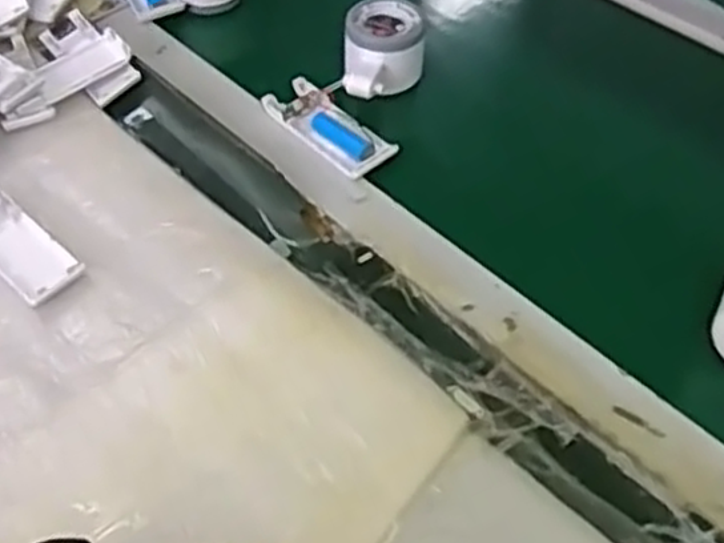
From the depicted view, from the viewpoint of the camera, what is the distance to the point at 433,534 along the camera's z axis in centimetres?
46.2

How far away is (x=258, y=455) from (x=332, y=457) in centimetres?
3.8

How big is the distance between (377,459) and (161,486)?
0.111 m

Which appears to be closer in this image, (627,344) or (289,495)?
(289,495)

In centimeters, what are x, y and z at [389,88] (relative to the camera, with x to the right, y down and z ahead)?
(1.8, -13.5, 66.5)

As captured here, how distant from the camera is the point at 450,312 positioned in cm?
55.7

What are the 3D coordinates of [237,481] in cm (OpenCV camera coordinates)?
(-6.6, 10.6, 47.4)

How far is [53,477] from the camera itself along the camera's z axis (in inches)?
18.48

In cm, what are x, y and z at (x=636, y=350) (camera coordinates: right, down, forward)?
(20.8, 5.8, 73.4)

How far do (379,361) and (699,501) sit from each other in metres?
0.173

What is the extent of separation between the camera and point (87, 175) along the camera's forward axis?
611mm

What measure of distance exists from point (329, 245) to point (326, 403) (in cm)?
11.7

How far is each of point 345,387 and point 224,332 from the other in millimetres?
76

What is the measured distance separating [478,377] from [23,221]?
12.06 inches

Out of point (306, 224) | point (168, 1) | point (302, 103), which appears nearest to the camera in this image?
point (306, 224)

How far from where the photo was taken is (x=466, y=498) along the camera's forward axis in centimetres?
47.3

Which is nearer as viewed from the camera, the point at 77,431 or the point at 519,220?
the point at 77,431

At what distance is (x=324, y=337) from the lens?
1.720ft

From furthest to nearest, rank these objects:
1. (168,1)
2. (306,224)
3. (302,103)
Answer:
(168,1) > (302,103) > (306,224)

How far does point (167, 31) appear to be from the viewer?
0.734 meters

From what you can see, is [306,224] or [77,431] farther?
[306,224]

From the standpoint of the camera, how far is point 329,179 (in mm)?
614

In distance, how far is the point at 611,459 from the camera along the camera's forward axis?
0.493 m
